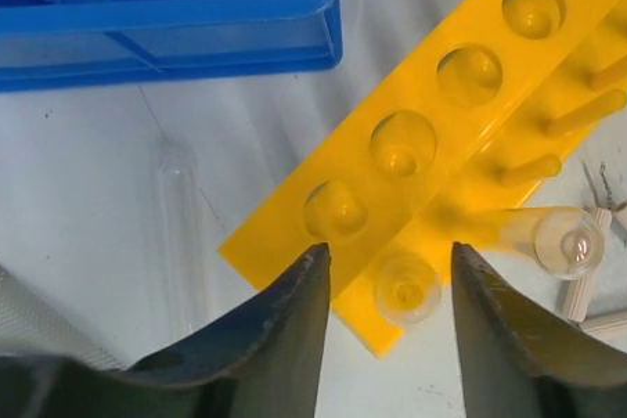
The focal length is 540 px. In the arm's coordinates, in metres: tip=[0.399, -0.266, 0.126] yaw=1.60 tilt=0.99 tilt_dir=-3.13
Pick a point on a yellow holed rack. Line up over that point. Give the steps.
Yellow holed rack: at (480, 114)
Spot straight below the gripper: (387, 230)
Gap right in the image ≈ 0.031 m
Gap up in the image ≈ 0.038 m
Image right, in the arm's axes = (cos(yaw), sin(yaw)) = (cos(1.60), sin(1.60)) = (-0.029, 1.000)
Image up, in the arm's axes = (-sin(yaw), cos(yaw)) = (-1.000, -0.029)
Move = gap right × image right + gap up × image up = 0.031 × (-0.029, 1.000) + 0.038 × (-1.000, -0.029) = (-0.039, 0.030) m
Goal = tip + move = (0.399, -0.266) + (-0.039, 0.030) = (0.360, -0.236) m
Distance to move = √((-0.039)² + 0.030²) = 0.049 m
Lined up before moving (within 0.02 m)? 0.049 ≥ 0.02, so no
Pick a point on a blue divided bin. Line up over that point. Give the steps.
Blue divided bin: at (164, 11)
Spot straight below the gripper: (387, 230)
Gap right in the image ≈ -0.077 m
Gap up in the image ≈ 0.075 m
Image right, in the arm's axes = (cos(yaw), sin(yaw)) = (cos(1.60), sin(1.60)) = (-0.029, 1.000)
Image up, in the arm's axes = (-sin(yaw), cos(yaw)) = (-1.000, -0.029)
Move = gap right × image right + gap up × image up = -0.077 × (-0.029, 1.000) + 0.075 × (-1.000, -0.029) = (-0.073, -0.079) m
Goal = tip + move = (0.399, -0.266) + (-0.073, -0.079) = (0.326, -0.345) m
Distance to move = √((-0.073)² + (-0.079)²) = 0.108 m
Lined up before moving (within 0.02 m)? 0.108 ≥ 0.02, so no
